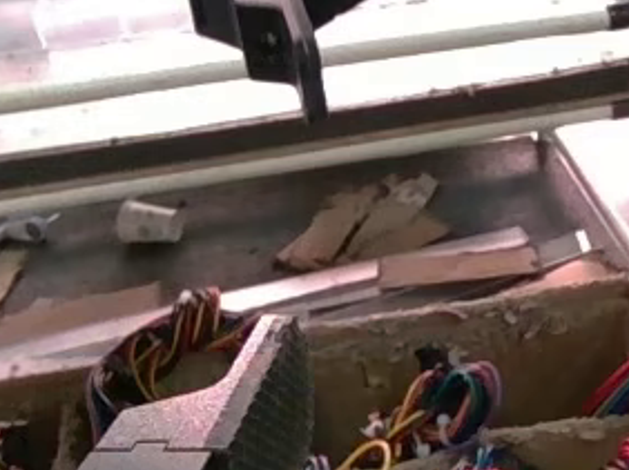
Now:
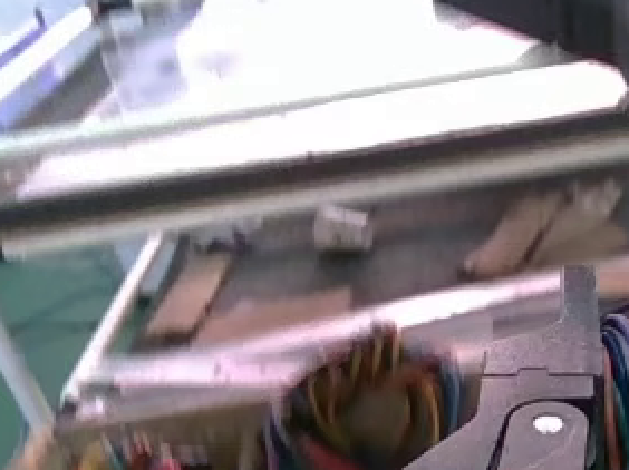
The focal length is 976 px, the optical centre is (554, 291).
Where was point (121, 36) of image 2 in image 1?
out of view
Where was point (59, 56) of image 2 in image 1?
out of view
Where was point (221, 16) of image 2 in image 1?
out of view
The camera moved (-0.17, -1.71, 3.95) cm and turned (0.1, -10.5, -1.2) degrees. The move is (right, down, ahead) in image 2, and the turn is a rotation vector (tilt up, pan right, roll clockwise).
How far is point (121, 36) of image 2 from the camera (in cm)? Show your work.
Match in image 1: out of view, so can't triangulate
Depth ~ 162.9 cm
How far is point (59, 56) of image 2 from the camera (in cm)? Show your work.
Match in image 1: out of view, so can't triangulate
Depth ~ 148.7 cm
